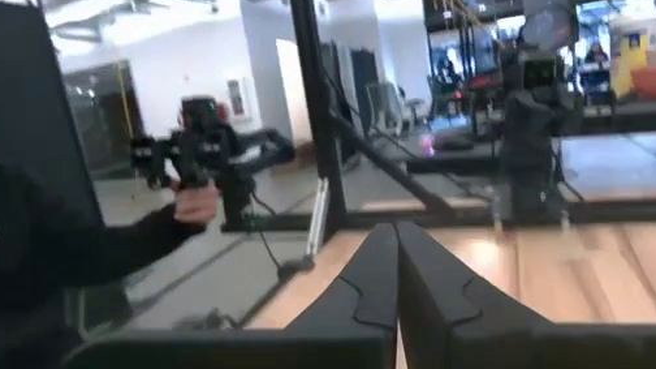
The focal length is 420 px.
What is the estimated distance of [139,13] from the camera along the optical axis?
473.6cm

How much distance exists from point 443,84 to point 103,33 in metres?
3.813

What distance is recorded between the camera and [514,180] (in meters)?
0.709

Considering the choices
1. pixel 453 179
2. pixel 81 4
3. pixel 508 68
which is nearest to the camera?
pixel 508 68

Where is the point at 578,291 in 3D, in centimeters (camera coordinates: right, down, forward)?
(30.0, 12.8, 48.7)

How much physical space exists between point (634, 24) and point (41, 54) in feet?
5.464

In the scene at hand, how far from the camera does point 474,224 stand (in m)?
0.750

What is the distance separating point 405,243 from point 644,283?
542 mm

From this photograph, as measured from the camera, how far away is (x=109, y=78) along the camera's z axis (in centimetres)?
478.7

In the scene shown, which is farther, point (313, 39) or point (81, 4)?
point (81, 4)

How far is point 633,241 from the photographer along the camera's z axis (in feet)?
1.913

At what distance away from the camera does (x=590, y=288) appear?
488mm

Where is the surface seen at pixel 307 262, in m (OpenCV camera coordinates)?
(-0.032, 0.128, 0.703)

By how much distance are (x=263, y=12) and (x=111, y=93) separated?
6.354 feet

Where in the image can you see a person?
[21, 256]

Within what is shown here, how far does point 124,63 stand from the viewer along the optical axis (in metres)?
4.790

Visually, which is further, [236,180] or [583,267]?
[236,180]

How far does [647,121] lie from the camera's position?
34.84 inches
